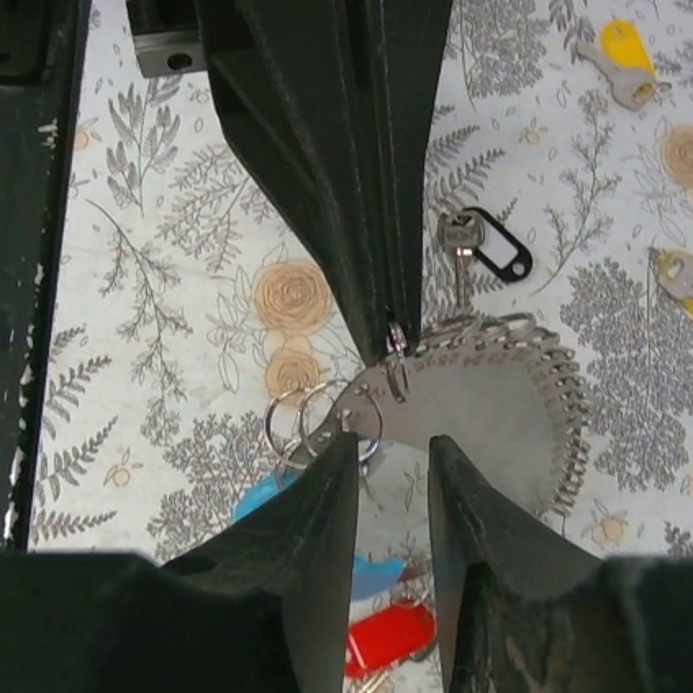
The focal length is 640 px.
Tap the yellow tag at pixel [621, 40] on its side nearest the red-tagged key at pixel [380, 641]. Does it scoot right or left as the camera sees it? -> right
Sliding a ruler held flat across the picture from its top edge downward, which of the yellow tag at pixel [621, 40] or the red-tagged key at pixel [380, 641] does the ruler reach first? -> the yellow tag
If this photo were turned upside down, would the yellow tag at pixel [621, 40] show up to the right or left of the red-tagged key at pixel [380, 641]? -> left
